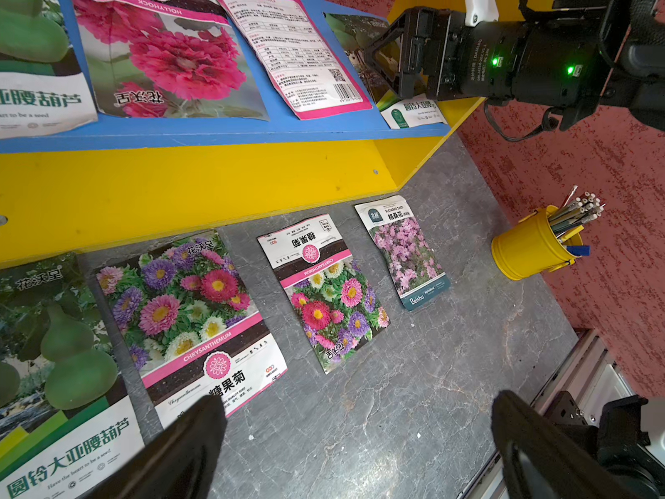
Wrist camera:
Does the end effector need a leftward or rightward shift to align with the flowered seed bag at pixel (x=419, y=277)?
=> right
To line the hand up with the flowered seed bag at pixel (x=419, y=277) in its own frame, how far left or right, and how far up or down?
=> right by 9.7 cm and down by 14.6 cm
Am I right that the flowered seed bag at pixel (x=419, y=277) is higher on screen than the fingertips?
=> yes
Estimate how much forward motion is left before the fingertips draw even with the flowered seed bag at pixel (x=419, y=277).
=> 30.4 cm
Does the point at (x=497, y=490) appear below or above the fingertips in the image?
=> below
